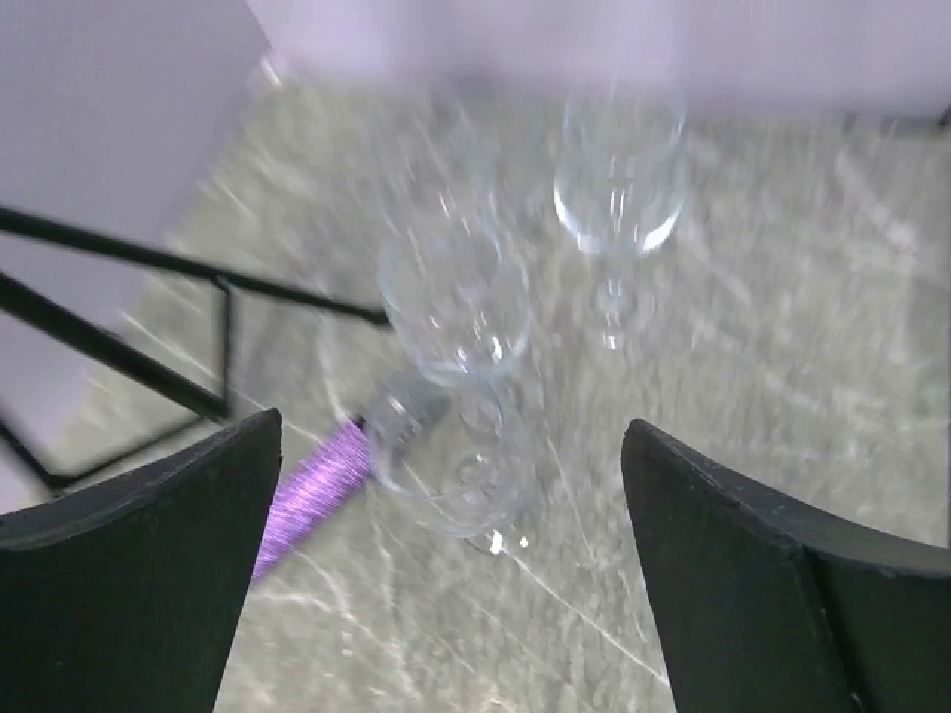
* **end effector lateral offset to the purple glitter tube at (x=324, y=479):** 10.6 cm left
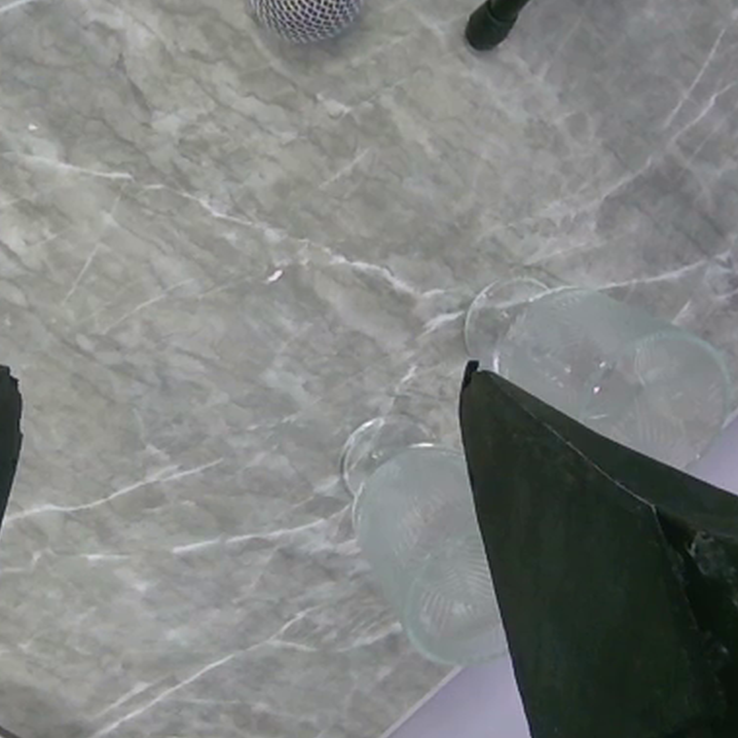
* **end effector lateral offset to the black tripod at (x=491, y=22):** 10.3 cm right
